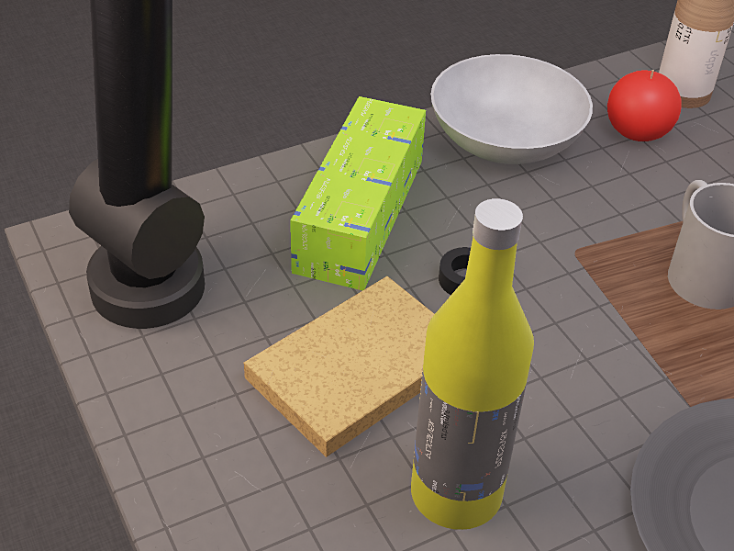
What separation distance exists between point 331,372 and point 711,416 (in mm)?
332

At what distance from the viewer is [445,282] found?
3.461 feet

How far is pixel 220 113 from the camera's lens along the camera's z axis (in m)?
2.38

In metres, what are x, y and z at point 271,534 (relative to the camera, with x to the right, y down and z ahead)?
(-0.076, 0.205, 0.861)

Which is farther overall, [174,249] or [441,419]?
[174,249]

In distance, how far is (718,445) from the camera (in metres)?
0.93

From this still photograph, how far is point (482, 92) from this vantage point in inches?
50.08

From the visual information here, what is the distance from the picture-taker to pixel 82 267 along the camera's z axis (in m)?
1.07

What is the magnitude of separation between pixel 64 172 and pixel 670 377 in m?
1.55

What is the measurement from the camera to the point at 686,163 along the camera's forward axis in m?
1.22

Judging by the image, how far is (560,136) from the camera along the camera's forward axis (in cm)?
122.6

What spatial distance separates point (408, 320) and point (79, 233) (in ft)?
1.17

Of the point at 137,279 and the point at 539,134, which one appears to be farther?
the point at 539,134

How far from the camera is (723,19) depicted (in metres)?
1.22

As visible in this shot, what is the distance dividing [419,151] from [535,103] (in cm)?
17.8

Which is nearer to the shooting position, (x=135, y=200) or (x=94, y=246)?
(x=135, y=200)

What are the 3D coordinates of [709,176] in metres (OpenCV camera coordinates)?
(0.380, -0.109, 1.204)

